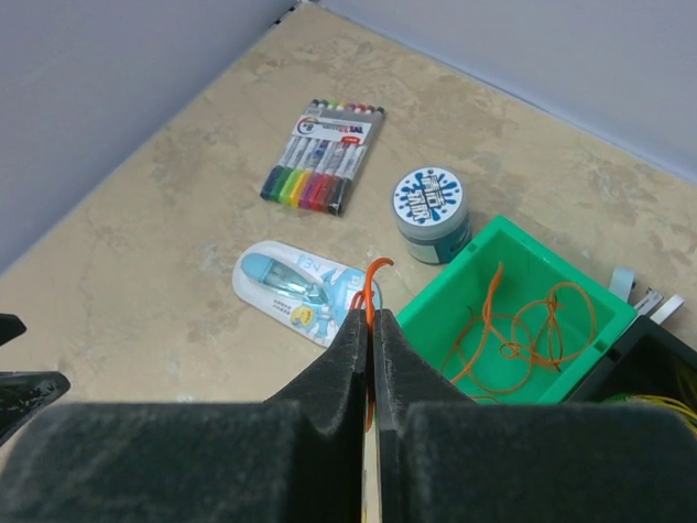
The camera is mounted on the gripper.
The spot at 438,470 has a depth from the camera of 3.1 cm.
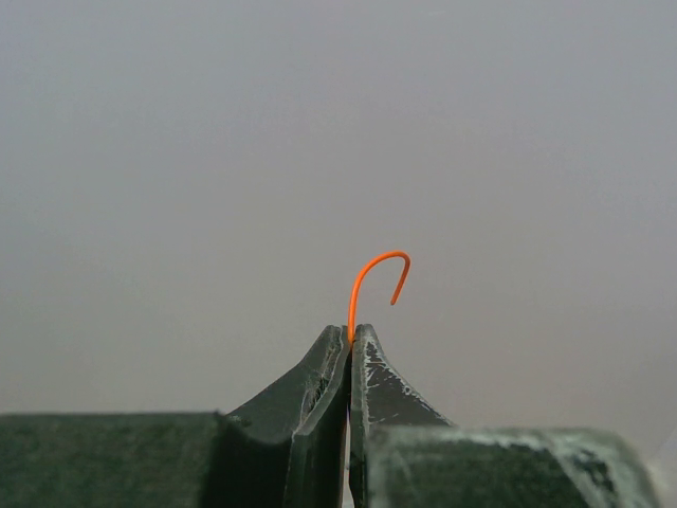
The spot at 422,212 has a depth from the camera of 44.7 cm.
